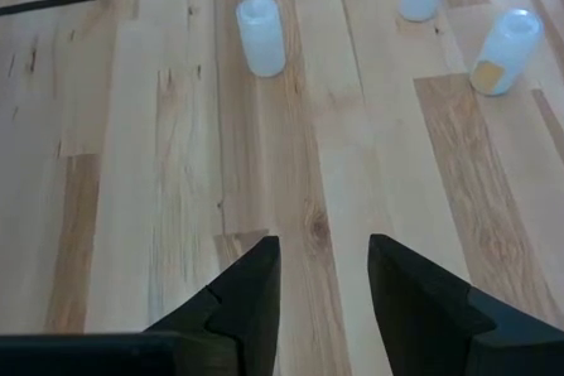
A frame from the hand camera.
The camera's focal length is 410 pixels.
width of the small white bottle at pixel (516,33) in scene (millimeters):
33
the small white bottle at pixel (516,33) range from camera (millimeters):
282
